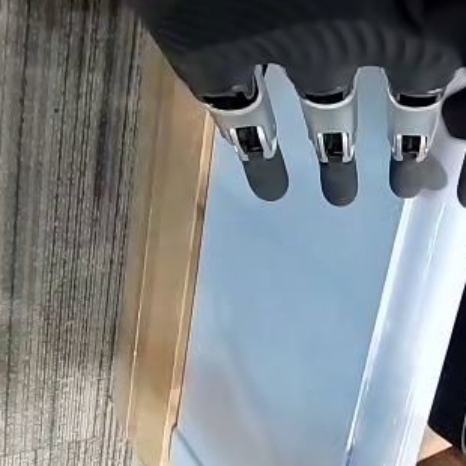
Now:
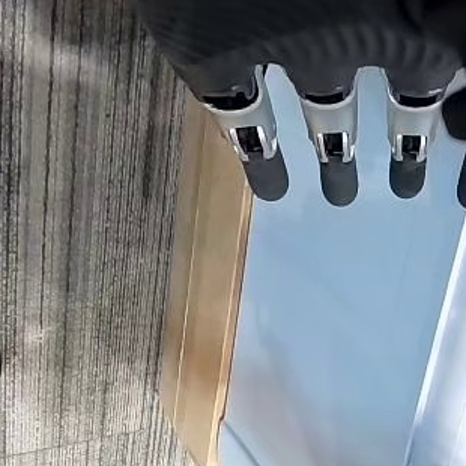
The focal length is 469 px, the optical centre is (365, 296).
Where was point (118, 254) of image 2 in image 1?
[67, 255]
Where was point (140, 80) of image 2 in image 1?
[91, 74]
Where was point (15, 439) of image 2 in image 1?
out of view
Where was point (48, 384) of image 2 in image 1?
out of view
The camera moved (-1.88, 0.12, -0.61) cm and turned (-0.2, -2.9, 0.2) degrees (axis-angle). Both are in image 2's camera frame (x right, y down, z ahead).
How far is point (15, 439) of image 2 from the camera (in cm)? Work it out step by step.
In image 1: out of view, so can't triangulate
Depth by eye ~ 60.2 cm
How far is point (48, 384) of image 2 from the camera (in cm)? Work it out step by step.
In image 1: out of view, so can't triangulate
Depth by eye ~ 60.4 cm
